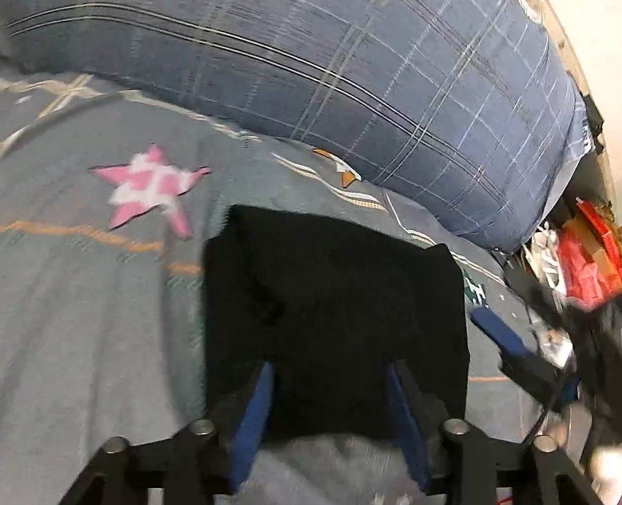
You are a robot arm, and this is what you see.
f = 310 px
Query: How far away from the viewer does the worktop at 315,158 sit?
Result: I don't see the worktop anywhere in the frame.
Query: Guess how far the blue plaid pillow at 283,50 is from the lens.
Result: Approx. 0.288 m
